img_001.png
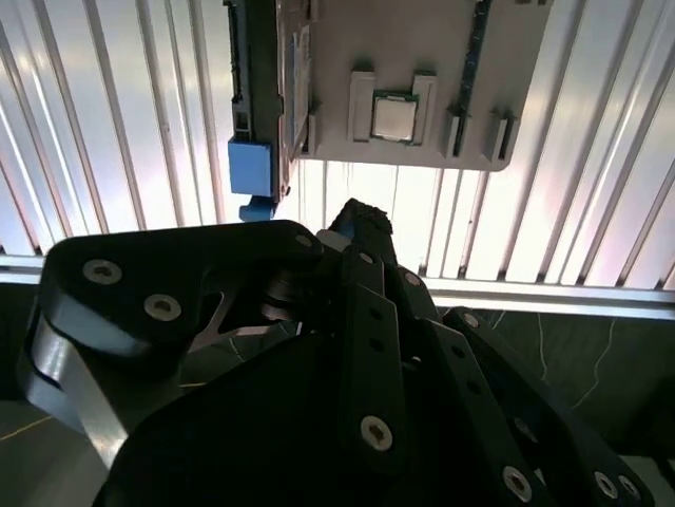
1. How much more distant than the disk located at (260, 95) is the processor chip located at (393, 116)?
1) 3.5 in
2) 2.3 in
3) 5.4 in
3)
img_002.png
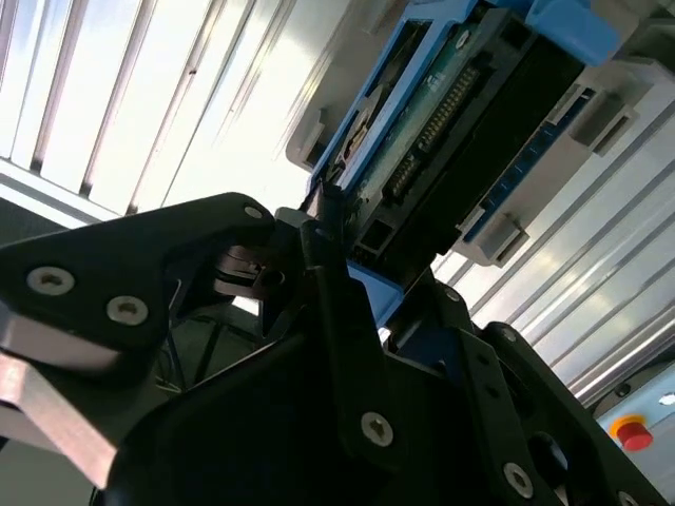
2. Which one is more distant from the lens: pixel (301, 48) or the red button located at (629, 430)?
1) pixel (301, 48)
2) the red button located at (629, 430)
2)
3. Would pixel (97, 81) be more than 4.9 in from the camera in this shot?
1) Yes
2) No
1)
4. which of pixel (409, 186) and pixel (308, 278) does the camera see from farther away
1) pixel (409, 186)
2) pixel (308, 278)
1)
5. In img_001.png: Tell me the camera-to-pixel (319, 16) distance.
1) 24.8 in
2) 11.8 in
2)
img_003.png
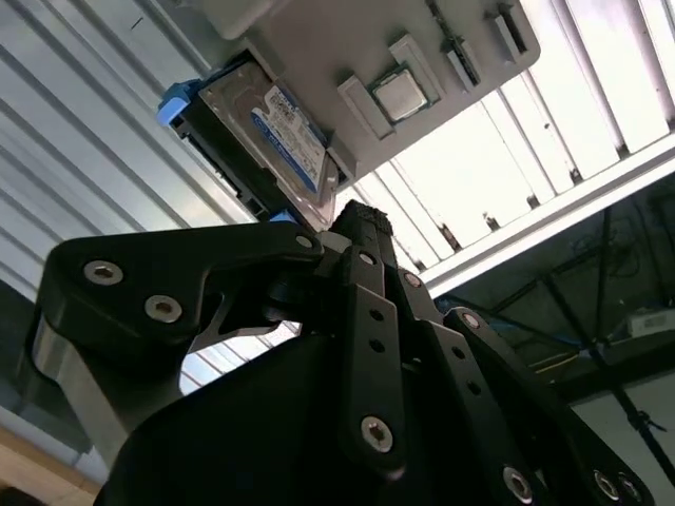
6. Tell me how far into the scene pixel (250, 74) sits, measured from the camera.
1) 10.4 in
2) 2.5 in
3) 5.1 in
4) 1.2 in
1)
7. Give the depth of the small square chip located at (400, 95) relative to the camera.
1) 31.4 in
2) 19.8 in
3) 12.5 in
3)
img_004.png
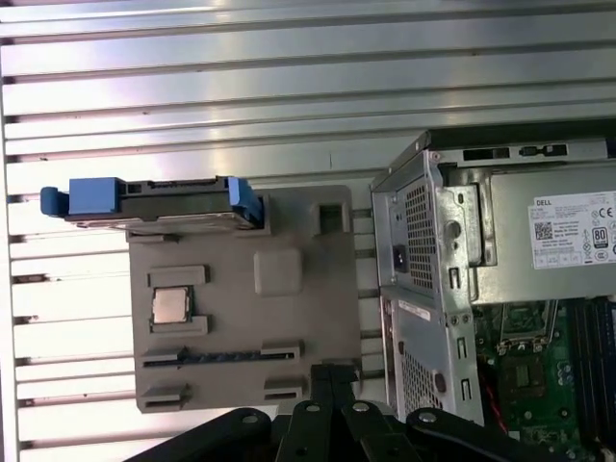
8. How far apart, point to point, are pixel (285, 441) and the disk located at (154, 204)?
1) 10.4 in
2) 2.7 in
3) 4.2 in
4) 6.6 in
4)
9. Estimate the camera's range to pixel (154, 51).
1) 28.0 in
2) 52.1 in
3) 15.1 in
3)
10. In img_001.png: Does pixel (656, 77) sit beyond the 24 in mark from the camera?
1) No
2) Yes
1)
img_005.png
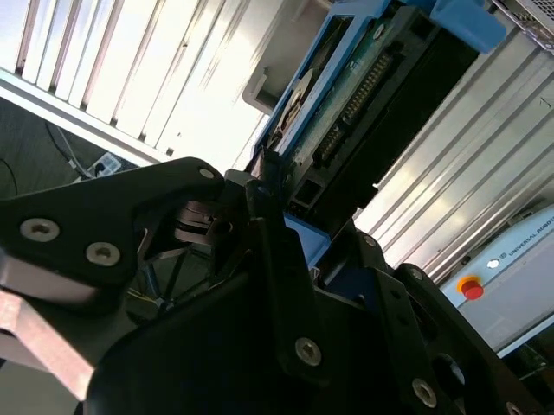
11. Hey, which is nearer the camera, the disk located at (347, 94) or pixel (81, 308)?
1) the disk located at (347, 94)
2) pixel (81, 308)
2)
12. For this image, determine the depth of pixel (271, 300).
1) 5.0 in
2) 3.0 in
2)
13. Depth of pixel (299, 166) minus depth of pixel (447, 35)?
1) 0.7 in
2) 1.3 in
2)
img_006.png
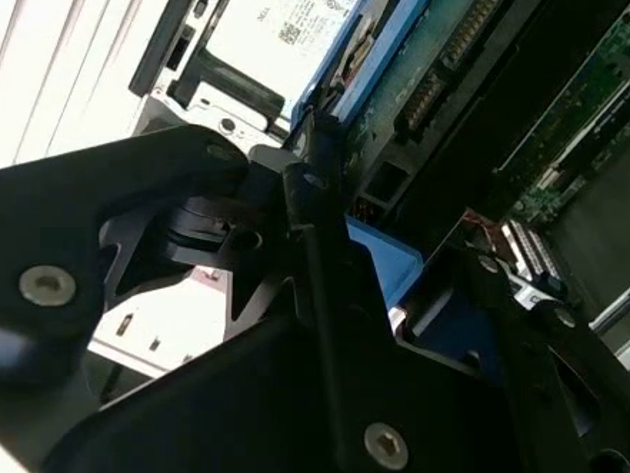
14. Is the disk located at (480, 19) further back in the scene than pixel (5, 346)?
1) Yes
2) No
1)
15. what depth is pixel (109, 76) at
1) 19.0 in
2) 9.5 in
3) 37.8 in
1)
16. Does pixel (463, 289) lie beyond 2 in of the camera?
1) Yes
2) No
1)
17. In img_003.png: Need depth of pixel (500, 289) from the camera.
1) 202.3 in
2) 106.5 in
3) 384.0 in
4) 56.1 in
4)
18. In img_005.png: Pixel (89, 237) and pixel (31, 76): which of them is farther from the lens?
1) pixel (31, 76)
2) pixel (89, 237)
1)
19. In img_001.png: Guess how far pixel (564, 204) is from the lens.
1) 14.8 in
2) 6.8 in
1)
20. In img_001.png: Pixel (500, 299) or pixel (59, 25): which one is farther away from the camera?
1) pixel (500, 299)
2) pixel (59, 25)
1)
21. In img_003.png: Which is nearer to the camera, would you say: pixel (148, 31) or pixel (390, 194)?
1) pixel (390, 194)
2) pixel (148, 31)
2)
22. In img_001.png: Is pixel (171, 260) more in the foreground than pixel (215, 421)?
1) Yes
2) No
2)
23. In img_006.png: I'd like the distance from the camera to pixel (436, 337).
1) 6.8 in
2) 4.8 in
2)
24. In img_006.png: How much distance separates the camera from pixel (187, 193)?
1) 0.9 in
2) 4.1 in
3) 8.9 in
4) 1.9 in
2)
